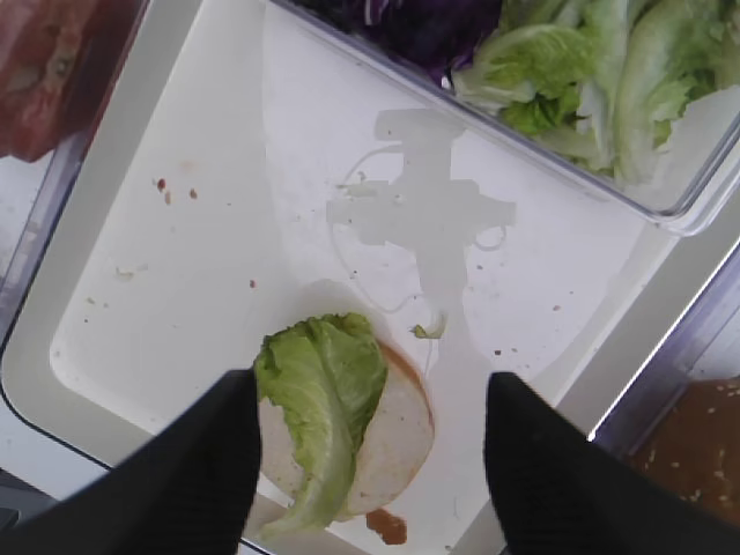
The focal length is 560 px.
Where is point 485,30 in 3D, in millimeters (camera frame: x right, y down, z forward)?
(43, -87, 216)

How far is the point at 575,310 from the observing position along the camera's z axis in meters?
0.26

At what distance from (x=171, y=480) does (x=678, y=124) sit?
222 millimetres

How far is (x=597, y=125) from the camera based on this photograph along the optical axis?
22.0cm

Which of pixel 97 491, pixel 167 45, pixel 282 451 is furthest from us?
pixel 282 451

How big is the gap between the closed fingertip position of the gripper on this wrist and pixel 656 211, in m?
0.14

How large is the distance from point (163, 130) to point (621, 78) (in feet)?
0.64

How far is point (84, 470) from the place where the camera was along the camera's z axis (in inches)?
12.18

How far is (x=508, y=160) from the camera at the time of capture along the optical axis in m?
0.25

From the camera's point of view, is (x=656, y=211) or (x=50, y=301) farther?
(x=50, y=301)

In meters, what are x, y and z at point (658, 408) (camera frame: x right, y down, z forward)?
(0.124, 0.064, 0.247)

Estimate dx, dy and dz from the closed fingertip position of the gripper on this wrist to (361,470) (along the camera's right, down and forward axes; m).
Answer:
(-0.006, 0.070, 0.158)

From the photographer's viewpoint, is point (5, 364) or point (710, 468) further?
point (5, 364)

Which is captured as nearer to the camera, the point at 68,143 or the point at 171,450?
the point at 171,450

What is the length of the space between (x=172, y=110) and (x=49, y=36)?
2.15 inches

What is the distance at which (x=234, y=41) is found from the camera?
250mm

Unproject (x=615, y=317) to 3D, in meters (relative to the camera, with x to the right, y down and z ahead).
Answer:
(0.112, 0.027, 0.263)

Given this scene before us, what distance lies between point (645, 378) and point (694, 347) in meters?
0.03

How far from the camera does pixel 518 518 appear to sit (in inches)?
3.86

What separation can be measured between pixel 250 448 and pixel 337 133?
6.71 inches

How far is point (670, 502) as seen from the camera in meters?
0.07

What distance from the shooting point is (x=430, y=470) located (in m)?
0.29

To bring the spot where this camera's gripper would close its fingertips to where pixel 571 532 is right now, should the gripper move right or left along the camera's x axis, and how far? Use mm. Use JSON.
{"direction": "right", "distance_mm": 26}

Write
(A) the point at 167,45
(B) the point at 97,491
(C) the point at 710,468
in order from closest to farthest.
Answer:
1. (B) the point at 97,491
2. (C) the point at 710,468
3. (A) the point at 167,45

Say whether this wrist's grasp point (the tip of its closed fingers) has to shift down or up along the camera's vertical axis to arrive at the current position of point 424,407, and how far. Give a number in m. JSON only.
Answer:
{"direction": "down", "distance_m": 0.037}

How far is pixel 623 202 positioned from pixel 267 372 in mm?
160

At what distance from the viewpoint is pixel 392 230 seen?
0.859 ft
